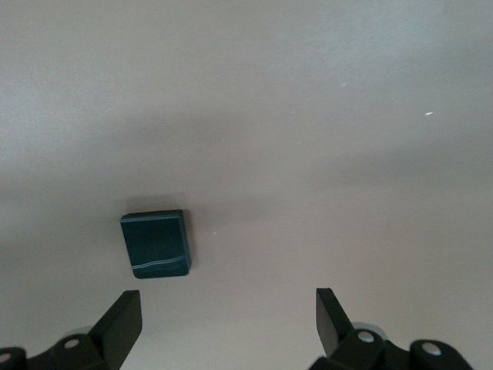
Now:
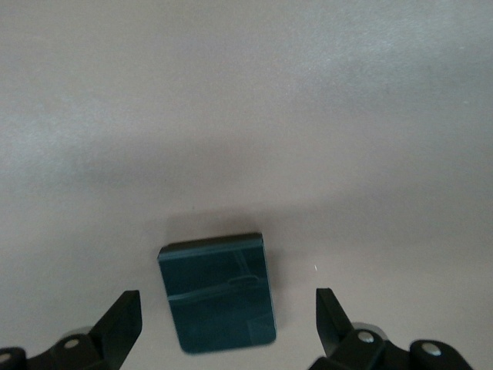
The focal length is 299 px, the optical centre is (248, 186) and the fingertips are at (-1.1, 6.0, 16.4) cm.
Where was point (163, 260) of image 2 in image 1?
[124, 222]
